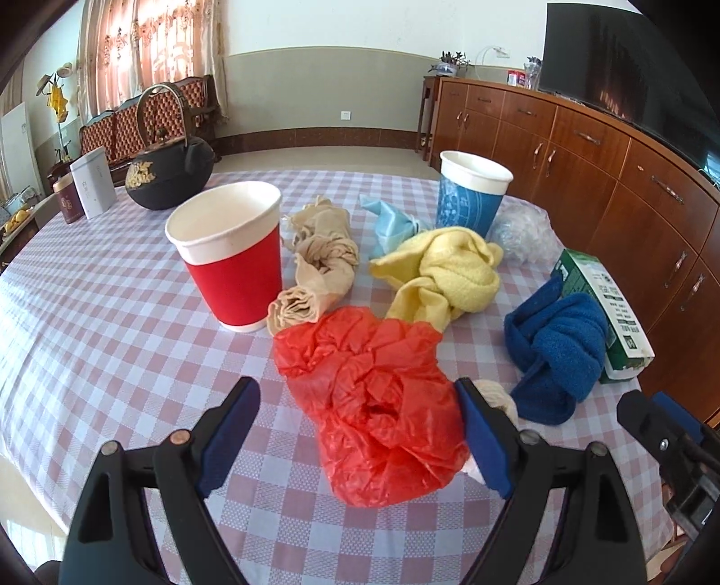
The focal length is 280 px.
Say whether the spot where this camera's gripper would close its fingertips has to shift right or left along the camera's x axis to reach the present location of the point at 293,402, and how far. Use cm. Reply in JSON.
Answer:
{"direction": "left", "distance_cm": 3.2}

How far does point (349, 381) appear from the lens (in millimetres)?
99

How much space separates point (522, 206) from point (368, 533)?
0.301m

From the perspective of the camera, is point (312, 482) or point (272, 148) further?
point (272, 148)

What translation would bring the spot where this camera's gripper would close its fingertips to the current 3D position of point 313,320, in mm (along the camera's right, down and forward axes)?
(-18, -28, 2)

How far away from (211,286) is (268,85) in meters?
2.539

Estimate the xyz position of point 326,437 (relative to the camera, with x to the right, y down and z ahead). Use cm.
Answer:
(-1.0, 5.2, 10.0)

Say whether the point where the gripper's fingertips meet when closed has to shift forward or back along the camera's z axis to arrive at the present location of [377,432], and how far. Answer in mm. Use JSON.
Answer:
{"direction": "back", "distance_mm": 42}

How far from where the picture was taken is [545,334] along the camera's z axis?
142 millimetres

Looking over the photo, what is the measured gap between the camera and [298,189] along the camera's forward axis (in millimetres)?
347

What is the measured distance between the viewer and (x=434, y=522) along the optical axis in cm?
9.7

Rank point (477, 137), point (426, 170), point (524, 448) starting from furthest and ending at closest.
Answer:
point (426, 170) > point (477, 137) > point (524, 448)

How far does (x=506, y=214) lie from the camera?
0.224m

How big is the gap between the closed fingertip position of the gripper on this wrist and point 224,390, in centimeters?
7.7

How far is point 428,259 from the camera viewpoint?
16.7 cm

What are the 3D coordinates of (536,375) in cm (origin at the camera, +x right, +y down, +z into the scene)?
(11.5, 4.2, 13.9)

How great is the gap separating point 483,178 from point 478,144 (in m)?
1.494

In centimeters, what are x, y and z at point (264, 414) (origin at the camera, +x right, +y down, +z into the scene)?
(-4.7, 5.8, 13.6)

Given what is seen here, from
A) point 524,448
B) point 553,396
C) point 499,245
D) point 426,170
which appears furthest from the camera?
point 426,170

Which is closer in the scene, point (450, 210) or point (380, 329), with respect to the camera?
point (380, 329)

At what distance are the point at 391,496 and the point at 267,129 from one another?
2.677 m

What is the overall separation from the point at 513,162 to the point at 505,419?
4.587 ft

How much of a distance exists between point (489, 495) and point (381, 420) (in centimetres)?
8.4

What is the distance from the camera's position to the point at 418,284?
168 millimetres

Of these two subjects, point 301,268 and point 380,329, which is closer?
point 380,329

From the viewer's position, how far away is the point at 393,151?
7.205 ft

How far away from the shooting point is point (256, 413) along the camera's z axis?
103mm
